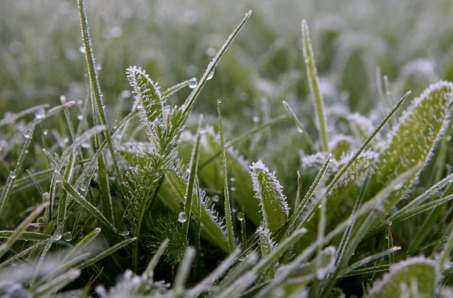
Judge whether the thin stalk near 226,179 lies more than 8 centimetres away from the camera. Yep.
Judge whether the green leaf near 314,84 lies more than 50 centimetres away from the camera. Nope.
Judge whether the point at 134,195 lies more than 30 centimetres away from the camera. Nope.
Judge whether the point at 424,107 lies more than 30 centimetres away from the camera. Nope.
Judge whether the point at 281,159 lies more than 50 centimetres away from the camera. Nope.
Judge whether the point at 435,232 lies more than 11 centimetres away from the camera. Yep.
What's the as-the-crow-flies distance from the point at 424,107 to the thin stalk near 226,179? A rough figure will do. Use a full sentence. The vector from the point at 424,107 to the thin stalk near 226,179 has a length of 7 centimetres.
